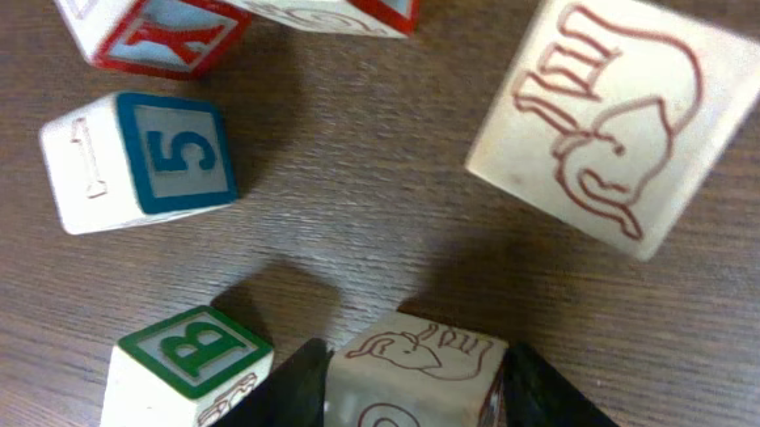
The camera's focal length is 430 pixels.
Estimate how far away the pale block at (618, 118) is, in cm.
5.7
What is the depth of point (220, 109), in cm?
12.4
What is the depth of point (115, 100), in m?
0.097
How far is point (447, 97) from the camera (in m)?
0.099
